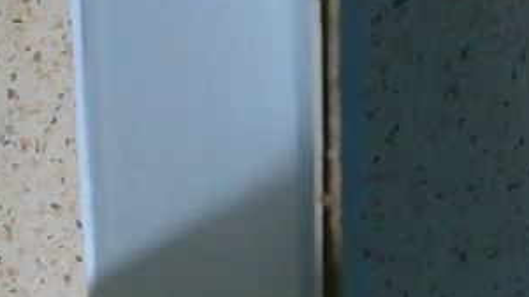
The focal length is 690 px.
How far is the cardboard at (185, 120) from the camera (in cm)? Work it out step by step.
Real size ~ 2.6 cm
Edges: (80, 121), (342, 120)
Apparent size = sqrt((342 - 80)**2 + (121 - 120)**2) = 262 px
Depth = focal length * real size / apparent size = 690 * 2.6 / 262 = 6.8 cm
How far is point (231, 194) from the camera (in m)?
0.069
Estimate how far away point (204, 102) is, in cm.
6.9
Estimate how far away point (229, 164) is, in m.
0.069
